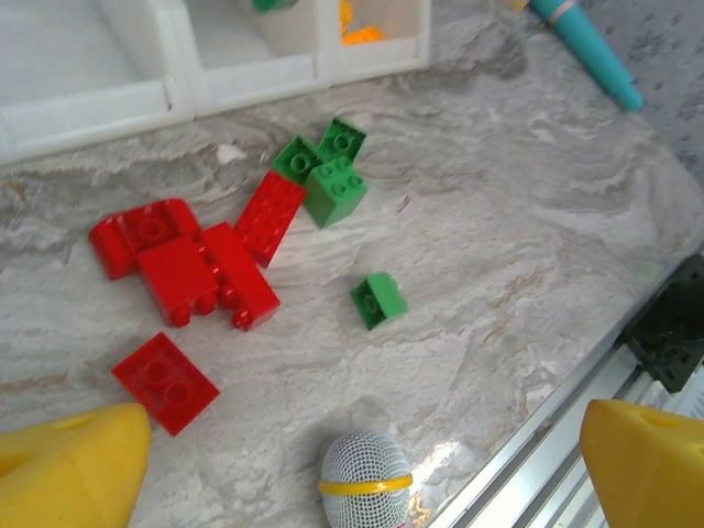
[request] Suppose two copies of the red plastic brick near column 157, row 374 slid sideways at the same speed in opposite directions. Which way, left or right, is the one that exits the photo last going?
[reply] right
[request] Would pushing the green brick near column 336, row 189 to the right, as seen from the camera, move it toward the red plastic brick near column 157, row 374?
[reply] no
